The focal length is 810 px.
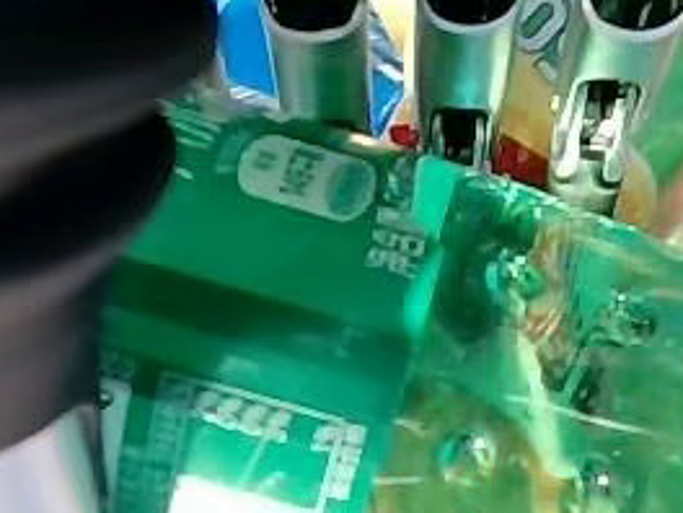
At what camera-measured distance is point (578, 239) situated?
4.38 inches

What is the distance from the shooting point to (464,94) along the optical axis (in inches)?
5.49

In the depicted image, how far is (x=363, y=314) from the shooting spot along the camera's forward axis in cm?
10.4

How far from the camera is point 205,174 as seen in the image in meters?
0.108

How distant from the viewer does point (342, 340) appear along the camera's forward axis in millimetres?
102

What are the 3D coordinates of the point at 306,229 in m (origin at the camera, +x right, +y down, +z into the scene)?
(-0.005, -0.003, 0.106)

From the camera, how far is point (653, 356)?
0.107m

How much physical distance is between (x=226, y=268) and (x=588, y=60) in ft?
0.208

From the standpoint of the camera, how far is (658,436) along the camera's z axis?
10.4 cm

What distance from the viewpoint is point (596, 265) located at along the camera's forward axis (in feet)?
0.363

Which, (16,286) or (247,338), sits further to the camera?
(247,338)

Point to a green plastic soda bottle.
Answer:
(619, 475)

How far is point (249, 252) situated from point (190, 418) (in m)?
0.022

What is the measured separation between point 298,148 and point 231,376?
0.032 metres

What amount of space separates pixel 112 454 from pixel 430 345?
0.043 meters

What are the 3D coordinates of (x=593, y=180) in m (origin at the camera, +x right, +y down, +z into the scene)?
(0.043, -0.012, 0.144)
